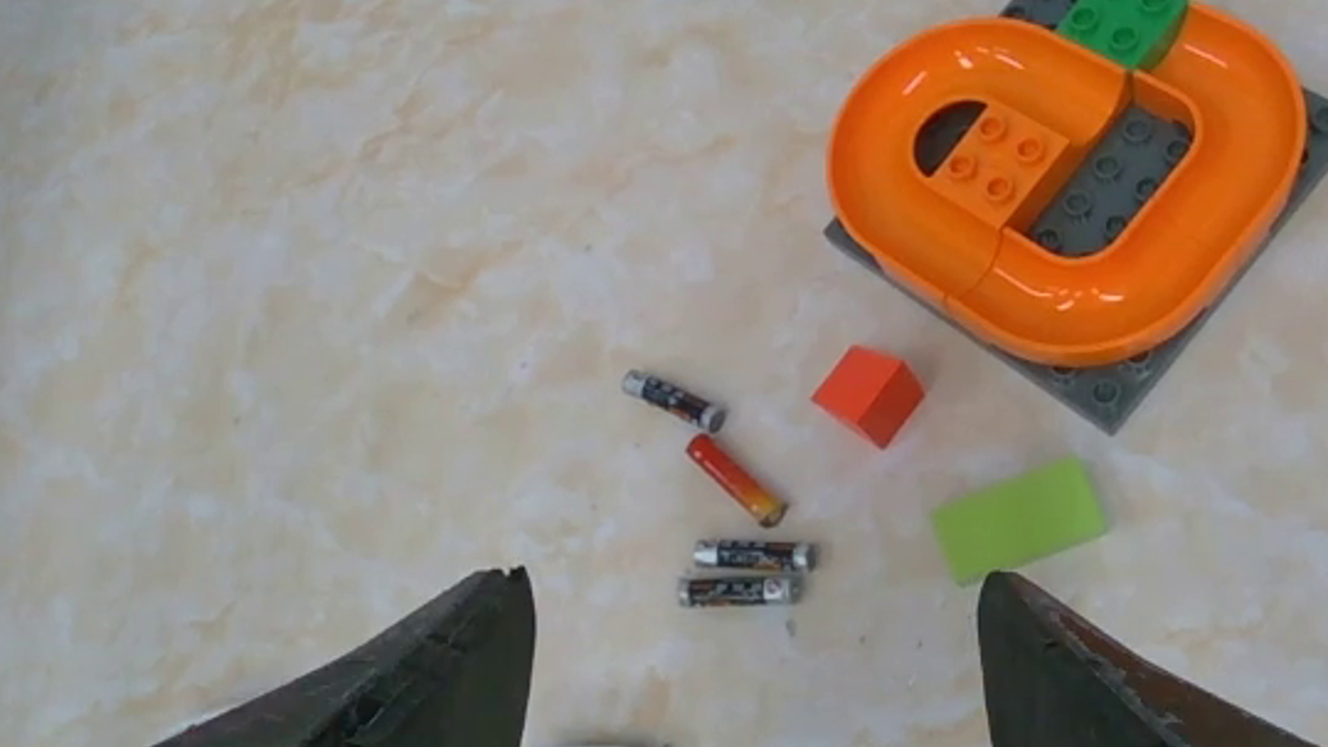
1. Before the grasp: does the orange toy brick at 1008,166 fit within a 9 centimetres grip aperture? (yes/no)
yes
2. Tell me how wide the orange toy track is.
The orange toy track is roughly 14.5 centimetres across.
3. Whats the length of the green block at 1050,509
The actual length of the green block at 1050,509 is close to 5.0 centimetres.
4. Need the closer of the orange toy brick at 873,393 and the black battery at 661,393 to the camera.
Depth-wise, of the orange toy brick at 873,393 and the black battery at 661,393, the nearer is the orange toy brick.
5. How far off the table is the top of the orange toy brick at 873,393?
Measured up from the table, the highest point of the orange toy brick at 873,393 is at 3.2 centimetres.
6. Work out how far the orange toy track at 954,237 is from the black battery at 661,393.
From the orange toy track at 954,237 to the black battery at 661,393 it is 12.1 centimetres.
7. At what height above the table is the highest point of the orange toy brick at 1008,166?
Measured up from the table, the highest point of the orange toy brick at 1008,166 is at 3.4 centimetres.
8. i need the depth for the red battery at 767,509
The z-distance from the camera to the red battery at 767,509 is 37.1 centimetres.
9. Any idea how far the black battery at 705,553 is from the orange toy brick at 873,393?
Between the black battery at 705,553 and the orange toy brick at 873,393, the distance is 8.4 centimetres.
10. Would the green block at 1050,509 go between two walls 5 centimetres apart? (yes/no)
yes
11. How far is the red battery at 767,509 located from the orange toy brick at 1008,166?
The distance of the red battery at 767,509 from the orange toy brick at 1008,166 is about 14.0 centimetres.
